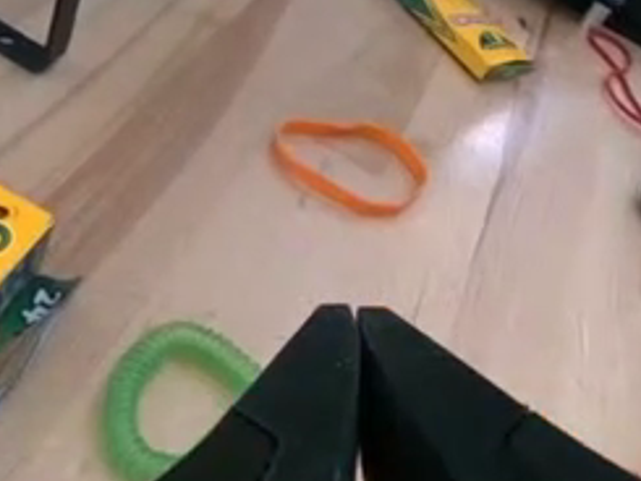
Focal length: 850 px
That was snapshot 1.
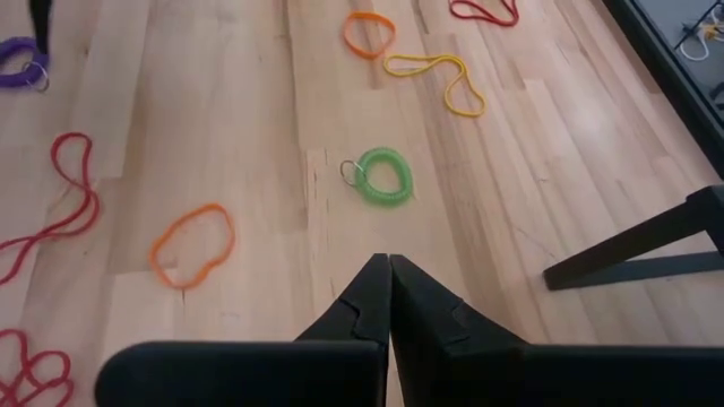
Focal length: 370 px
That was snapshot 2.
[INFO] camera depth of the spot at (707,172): 34.3 centimetres.
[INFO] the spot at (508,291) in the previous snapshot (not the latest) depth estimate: 33.0 centimetres.
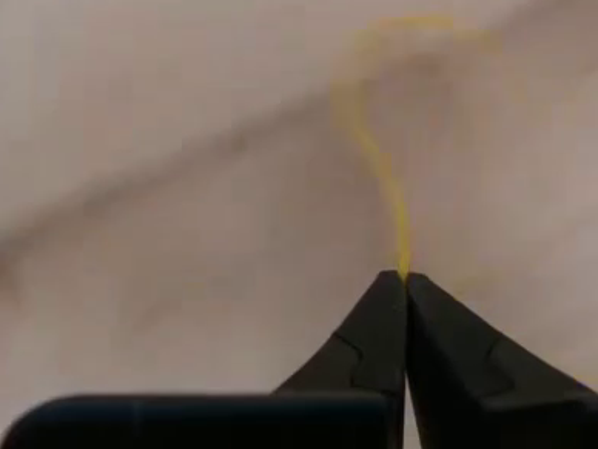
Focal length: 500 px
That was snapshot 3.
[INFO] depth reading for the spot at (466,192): 11.7 centimetres.
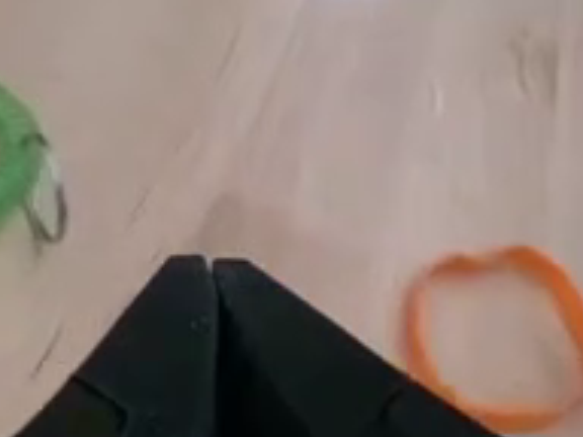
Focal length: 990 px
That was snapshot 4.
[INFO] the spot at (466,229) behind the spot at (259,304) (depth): 19.3 centimetres.
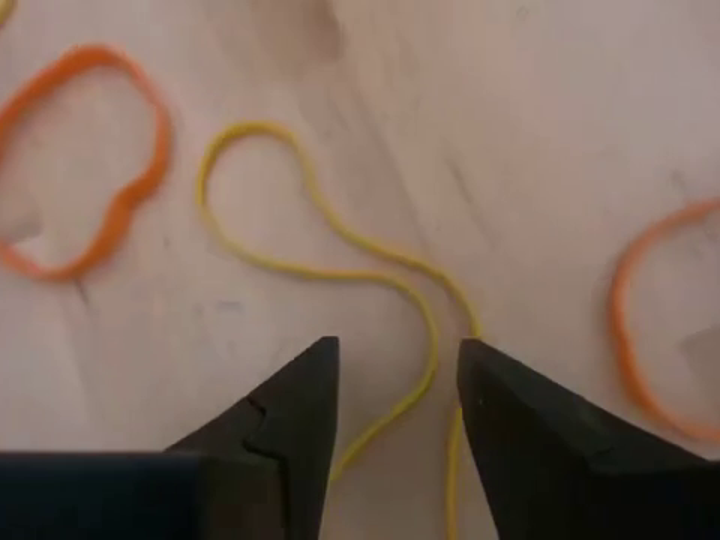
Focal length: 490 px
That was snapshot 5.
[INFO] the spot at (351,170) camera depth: 12.9 centimetres.
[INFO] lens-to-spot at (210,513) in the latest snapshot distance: 3.6 centimetres.
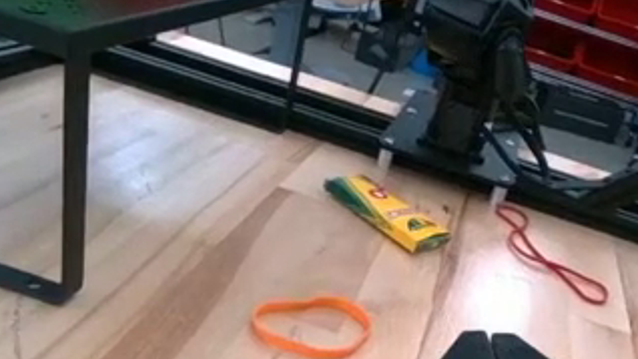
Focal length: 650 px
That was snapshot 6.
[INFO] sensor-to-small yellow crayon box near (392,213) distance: 47.7 centimetres.
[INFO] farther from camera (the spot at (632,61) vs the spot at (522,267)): The spot at (632,61).
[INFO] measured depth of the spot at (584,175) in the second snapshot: 32.5 centimetres.
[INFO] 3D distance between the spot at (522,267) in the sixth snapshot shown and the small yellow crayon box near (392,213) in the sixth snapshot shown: 10.6 centimetres.
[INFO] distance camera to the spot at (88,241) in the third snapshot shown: 12.2 centimetres.
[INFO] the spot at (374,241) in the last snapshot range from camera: 46.0 centimetres.
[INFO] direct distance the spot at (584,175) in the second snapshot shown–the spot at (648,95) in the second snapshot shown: 14.9 centimetres.
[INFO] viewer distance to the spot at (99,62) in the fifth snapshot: 13.7 centimetres.
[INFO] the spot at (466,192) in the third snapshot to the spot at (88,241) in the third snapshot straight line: 9.0 centimetres.
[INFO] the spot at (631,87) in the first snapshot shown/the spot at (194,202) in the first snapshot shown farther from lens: The spot at (631,87) in the first snapshot shown.
